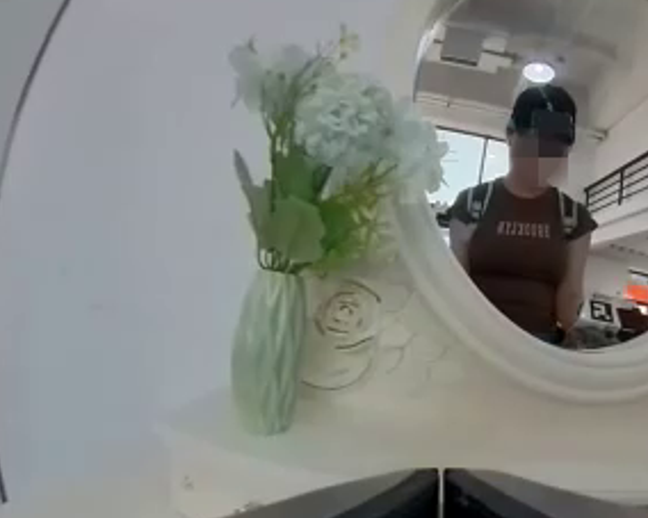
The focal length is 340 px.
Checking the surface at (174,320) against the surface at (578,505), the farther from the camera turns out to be the surface at (174,320).
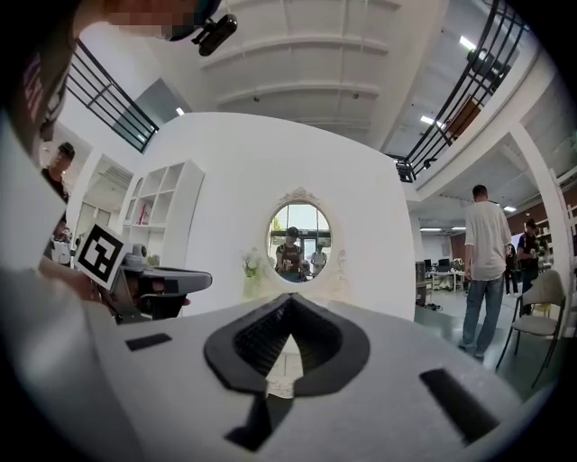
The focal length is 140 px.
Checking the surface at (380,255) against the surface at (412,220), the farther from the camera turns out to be the surface at (412,220).
